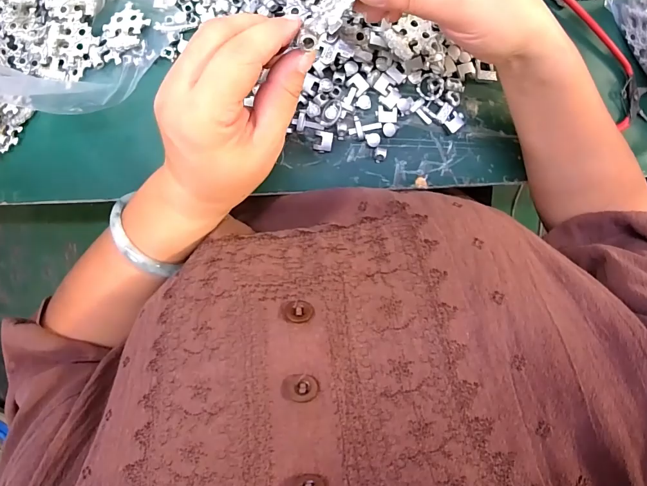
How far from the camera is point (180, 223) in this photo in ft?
0.70

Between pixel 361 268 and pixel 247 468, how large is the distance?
10.6cm

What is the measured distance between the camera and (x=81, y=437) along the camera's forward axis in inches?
6.30

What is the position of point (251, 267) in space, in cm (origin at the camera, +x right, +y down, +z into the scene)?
(-3.7, 1.3, 19.9)

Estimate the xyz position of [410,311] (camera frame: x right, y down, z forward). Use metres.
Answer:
(0.040, 0.032, 0.178)

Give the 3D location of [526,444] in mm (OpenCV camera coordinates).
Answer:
(86, 85, 133)

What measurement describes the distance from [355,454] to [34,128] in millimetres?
351

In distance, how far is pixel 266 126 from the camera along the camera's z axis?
0.19 m

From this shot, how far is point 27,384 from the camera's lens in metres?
0.18

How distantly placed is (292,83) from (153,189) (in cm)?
10.4

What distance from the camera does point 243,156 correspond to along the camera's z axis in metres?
0.18

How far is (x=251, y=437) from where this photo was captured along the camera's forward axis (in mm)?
148

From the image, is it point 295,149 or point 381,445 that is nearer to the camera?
point 381,445

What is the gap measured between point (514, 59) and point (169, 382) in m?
0.24

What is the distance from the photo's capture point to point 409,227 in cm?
20.9

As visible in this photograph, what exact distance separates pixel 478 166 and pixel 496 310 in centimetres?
15.5

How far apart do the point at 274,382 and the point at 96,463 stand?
91 mm

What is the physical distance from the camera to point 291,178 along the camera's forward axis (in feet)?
0.95

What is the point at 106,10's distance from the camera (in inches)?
9.79
